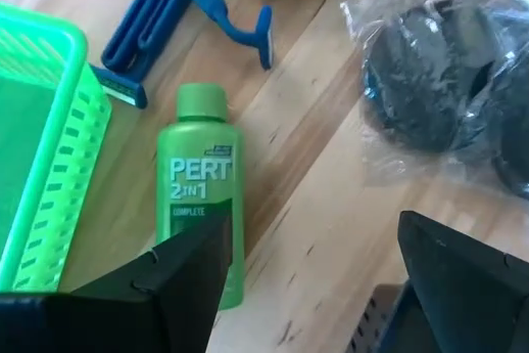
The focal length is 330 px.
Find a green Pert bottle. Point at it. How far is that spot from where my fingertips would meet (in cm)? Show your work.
Where the fingertips would meet: at (316, 229), depth ≈ 11.0 cm
Green Pert bottle: at (198, 193), depth ≈ 14.1 cm
Forward = object depth - fingertip depth = 14.1 - 11.0 = 3.1 cm
Right of the fingertips ≈ -4.7 cm
Down from the fingertips ≈ -1.0 cm
Distance = √(forward² + right² + down²) = √(3.1² + (-4.7)² + (-1.0)²) = 5.7 cm
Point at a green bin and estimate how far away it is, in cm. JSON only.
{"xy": [17, 159], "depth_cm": 15.6}
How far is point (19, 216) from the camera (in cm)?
10.7
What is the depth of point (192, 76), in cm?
16.7
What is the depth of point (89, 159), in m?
0.15
